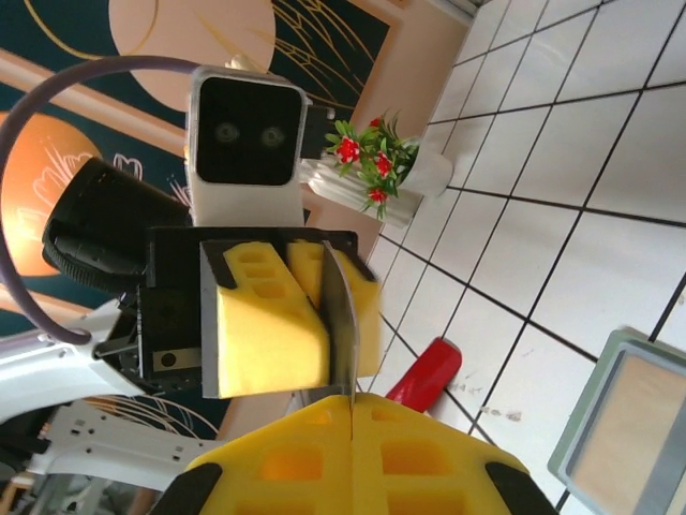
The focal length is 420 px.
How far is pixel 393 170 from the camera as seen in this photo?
1.716ft

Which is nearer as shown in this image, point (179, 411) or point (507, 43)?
point (507, 43)

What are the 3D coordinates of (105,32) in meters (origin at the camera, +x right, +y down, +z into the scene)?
(-0.362, -0.350, 0.640)

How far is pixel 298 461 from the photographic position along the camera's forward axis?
0.07 metres

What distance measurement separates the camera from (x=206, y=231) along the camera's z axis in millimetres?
173

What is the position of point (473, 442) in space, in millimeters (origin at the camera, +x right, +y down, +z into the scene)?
(21, 29, 68)

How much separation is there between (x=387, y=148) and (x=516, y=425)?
0.34 metres

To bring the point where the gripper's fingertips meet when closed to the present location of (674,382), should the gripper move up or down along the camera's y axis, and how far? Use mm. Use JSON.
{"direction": "down", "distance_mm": 30}

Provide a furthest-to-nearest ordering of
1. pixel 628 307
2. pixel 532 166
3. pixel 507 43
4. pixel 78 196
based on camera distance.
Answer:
pixel 507 43 → pixel 532 166 → pixel 628 307 → pixel 78 196

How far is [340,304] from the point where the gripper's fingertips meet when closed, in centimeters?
3.3

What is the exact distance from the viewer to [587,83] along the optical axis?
0.38 meters

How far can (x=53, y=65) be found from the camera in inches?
25.00

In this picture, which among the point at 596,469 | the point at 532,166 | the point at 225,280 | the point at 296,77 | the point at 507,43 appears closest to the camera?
the point at 225,280

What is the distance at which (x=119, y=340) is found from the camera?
0.962 ft

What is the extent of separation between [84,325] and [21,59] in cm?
54.2

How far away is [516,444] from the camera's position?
0.32 metres

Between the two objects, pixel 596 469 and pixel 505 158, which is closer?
pixel 596 469

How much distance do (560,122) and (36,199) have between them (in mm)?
748

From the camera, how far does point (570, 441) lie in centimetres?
26.9

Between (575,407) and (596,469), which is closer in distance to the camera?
(596,469)

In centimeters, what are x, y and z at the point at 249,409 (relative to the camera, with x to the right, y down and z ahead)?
(-18.7, 29.5, 84.6)

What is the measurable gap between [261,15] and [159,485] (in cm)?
68.3

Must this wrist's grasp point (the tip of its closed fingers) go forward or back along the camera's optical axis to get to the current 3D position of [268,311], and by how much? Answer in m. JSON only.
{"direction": "forward", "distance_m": 0.024}

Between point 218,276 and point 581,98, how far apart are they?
394 mm

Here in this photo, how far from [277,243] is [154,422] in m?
0.74

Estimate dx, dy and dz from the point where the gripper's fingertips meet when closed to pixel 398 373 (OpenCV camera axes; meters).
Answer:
(0.065, 0.101, 0.420)

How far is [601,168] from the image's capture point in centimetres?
33.4
